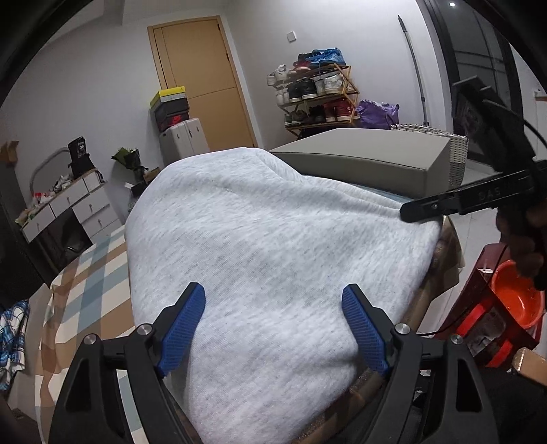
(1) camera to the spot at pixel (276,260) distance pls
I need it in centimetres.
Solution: ~12.8 centimetres
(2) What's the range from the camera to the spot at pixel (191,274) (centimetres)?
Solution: ~12.7 centimetres
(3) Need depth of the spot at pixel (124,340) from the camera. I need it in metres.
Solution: ~0.061 metres
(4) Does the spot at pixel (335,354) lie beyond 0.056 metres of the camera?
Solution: Yes
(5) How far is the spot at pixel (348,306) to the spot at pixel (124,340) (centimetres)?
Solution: ~10.6 centimetres
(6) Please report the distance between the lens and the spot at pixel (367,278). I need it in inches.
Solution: ~4.9 inches
